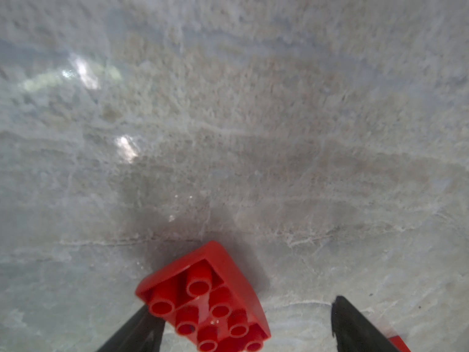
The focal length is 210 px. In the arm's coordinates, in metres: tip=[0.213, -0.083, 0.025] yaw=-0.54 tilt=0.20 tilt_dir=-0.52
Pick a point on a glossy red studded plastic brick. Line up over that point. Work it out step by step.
Glossy red studded plastic brick: pixel (203, 306)
Where the gripper would land: (246, 309)
Error right in the image ≈ -0.019 m
Error up in the image ≈ 0.008 m
Image right, in the arm's axes = (cos(yaw), sin(yaw)) = (cos(-0.54), sin(-0.54)) = (0.858, -0.514)
Image up, in the arm's axes = (-sin(yaw), cos(yaw)) = (0.514, 0.858)
Move = error right · image right + error up · image up = -0.019 · (0.858, -0.514) + 0.008 · (0.514, 0.858) = (-0.012, 0.017) m
Goal = tip + move = (0.213, -0.083) + (-0.012, 0.017) = (0.201, -0.066) m
Length of the move = √((-0.012)² + 0.017²) = 0.021 m
Lined up to begin with (within 0.02 m)? 0.021 ≥ 0.02, so no
